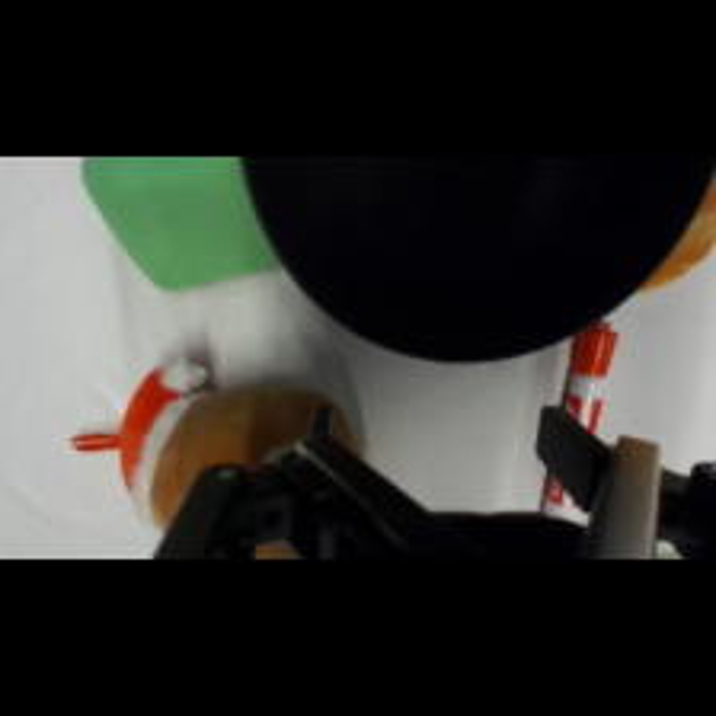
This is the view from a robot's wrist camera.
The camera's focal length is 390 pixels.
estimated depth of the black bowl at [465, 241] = 20.9 centimetres
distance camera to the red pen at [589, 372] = 22.0 centimetres
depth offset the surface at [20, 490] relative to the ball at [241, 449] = 8.1 centimetres
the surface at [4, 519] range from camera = 25.2 centimetres
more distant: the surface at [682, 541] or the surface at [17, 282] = the surface at [17, 282]
